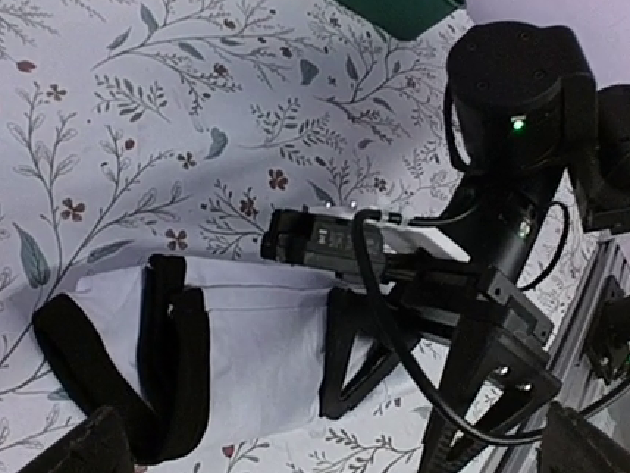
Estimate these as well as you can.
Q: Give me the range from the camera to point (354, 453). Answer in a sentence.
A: From where the picture was taken, point (354, 453) is about 29.8 cm away.
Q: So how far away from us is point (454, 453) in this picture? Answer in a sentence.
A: Along the camera's viewing axis, point (454, 453) is 20.9 cm out.
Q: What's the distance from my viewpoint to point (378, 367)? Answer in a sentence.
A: Point (378, 367) has a depth from the camera of 30.4 cm.
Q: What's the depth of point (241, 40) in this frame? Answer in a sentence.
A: The range from the camera to point (241, 40) is 37.5 cm.
